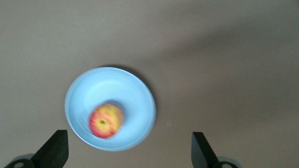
1. After a 66 centimetres push forward along its pointing axis, is the end effector still shy of the blue plate at pixel (134,92)?
Nope
2. Gripper pointing at the apple at pixel (105,121) with under 5 centimetres of offset from its axis?
Nope
3. How far is the apple at pixel (105,121) from me, looking through this camera? A rough figure will do. Spell it out.
Forty-three centimetres
